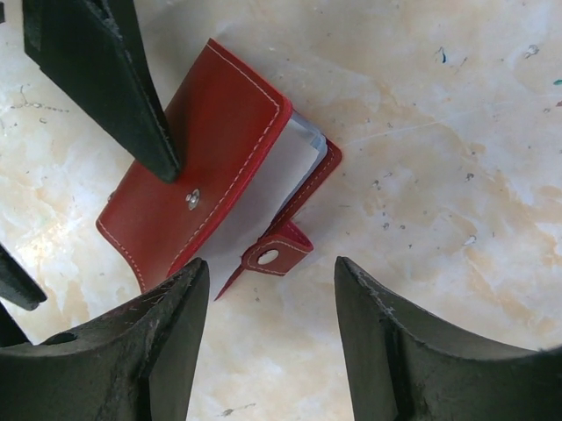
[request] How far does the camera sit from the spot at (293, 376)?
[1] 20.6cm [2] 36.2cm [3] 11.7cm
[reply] [1]
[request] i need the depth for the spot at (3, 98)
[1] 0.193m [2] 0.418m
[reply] [1]
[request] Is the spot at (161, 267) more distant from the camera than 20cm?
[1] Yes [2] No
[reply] [2]
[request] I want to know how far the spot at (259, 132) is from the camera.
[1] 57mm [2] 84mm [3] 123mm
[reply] [3]
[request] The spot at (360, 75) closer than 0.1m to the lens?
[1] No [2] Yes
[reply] [1]
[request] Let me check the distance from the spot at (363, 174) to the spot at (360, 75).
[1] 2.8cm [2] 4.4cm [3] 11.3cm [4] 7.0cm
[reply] [2]
